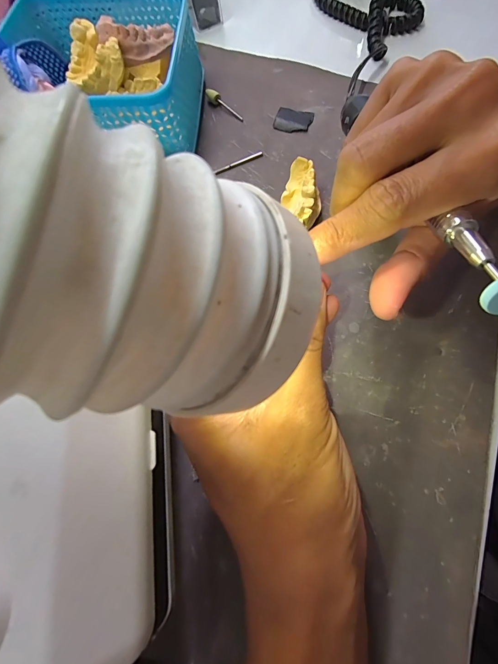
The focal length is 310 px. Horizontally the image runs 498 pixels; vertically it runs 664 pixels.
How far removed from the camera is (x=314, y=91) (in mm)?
245

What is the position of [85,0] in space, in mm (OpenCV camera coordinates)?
(-130, -269, 224)

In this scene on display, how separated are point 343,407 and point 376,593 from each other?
8.2 cm

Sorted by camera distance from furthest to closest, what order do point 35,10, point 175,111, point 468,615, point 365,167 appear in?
1. point 35,10
2. point 175,111
3. point 468,615
4. point 365,167

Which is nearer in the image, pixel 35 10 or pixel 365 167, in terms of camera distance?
pixel 365 167

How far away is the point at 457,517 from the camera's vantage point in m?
0.16

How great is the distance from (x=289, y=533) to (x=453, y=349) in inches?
5.68

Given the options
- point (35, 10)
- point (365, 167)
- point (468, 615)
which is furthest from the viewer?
point (35, 10)

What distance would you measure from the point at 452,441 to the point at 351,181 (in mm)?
153

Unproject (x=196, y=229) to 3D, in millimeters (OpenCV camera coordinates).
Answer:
(-8, -18, 51)

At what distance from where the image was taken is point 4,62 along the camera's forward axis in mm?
204

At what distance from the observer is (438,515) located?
16.2 cm

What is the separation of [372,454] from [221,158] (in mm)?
240

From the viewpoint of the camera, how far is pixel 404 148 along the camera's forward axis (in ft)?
0.31

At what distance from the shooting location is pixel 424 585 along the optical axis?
0.16 meters

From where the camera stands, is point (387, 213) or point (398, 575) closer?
point (387, 213)

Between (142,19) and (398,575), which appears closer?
(398,575)

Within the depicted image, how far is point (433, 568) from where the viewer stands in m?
0.16

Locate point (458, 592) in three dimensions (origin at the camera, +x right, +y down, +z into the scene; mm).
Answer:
(101, 119, 153)

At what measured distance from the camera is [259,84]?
0.839 ft

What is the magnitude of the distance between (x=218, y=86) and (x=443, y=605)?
1.269 feet

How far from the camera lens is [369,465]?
6.75 inches

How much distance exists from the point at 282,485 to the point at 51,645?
8.0cm
